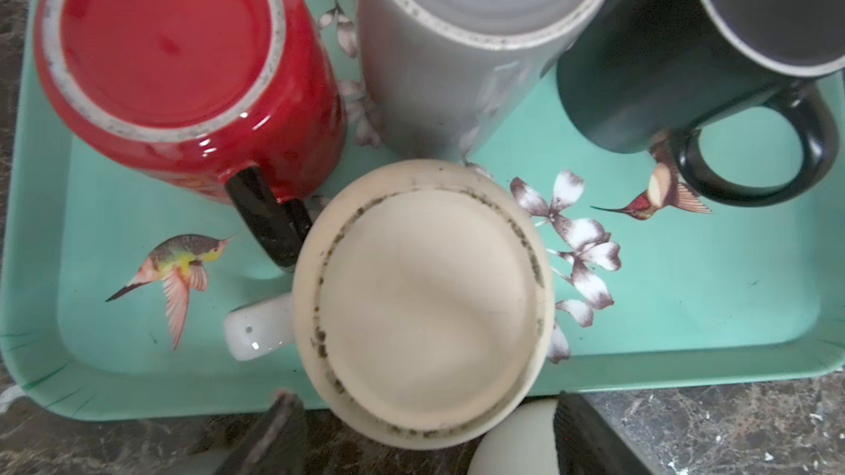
[request] From the camera's view, is the claim 'the red mug seen at column 184, row 68 is not right of the white mug seen at column 414, row 313' mistaken?
[reply] No.
[request] If the red mug seen at column 184, row 68 and the white mug seen at column 414, row 313 are sorted by x with reverse=True, which ends up last, the red mug seen at column 184, row 68 or the white mug seen at column 414, row 313?
[reply] The red mug.
[request] Which half of the photo should I crop off to keep the part of the tray seen at column 737, row 288, right or left?
[reply] Left.
[request] Which half of the photo could be discarded by mistake without losing the part of the tray seen at column 737, row 288, left or right?
[reply] Left.
